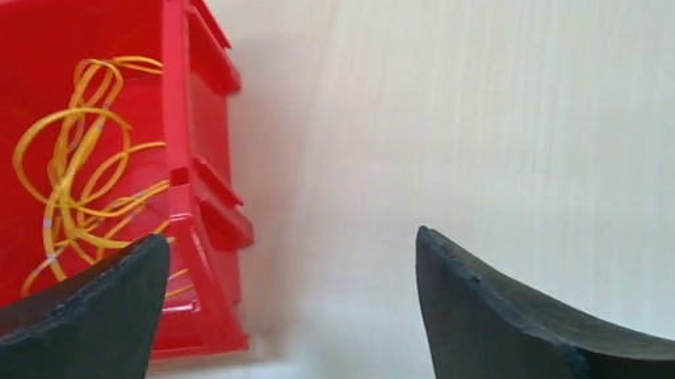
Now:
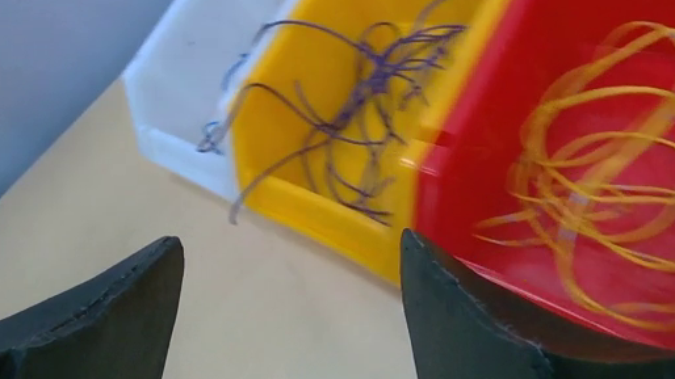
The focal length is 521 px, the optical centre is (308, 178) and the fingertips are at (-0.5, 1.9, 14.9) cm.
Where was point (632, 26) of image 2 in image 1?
[78, 67]
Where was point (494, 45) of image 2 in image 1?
out of view
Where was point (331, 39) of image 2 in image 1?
out of view
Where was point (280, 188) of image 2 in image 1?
out of view
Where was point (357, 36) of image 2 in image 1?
out of view
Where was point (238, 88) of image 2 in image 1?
out of view
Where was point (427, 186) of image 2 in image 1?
out of view
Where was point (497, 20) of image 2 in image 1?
out of view
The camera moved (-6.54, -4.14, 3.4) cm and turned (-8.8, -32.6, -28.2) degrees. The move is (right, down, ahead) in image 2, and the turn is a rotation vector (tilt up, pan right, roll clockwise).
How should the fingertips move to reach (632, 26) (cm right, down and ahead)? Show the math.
In image 1: (78, 67)
Lens distortion: small
Corrected for the turn = (78, 67) rotated by (8.8, 32.6, 28.2) degrees = (474, -36)
Disparity in x = 474 − 632 = -158 px
Pixels from centre = 474 − 308 = 166 px
Depth = (focal length × move right − pixels from centre × move ahead) ÷ disparity = (521 × (-6.54) − 166 × 3.4) ÷ (-158) = (-3407.34 − 564.4) ÷ (-158) = -3971.74 ÷ (-158) = 25.1 cm
Right of the camera ≈ 15.8 cm
Down from the camera ≈ -7.4 cm
Offset = (right, down, depth) − fingertips = (15.8, -7.4, 25.1) − (-0.5, 1.9, 14.9) = (16.3, -9.3, 10.2) cm
Would the fingertips close on that exact spot? no
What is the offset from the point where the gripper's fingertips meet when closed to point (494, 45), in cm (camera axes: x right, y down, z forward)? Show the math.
In image 1: out of view, so can't triangulate
Depth by eye ≈ 22.5 cm
Right of the camera = (x − centre x) × depth ÷ focal length = (494 − 308) × 22.5 ÷ 521 = 8.0 cm
Down from the camera = (y − centre y) × depth ÷ focal length = (45 − 178) × 22.5 ÷ 521 = -5.7 cm
Offset = (right, down, depth) − fingertips = (8.0, -5.7, 22.5) − (-0.5, 1.9, 14.9) = (8.5, -7.6, 7.6) cm
Would the fingertips close on that exact spot? no
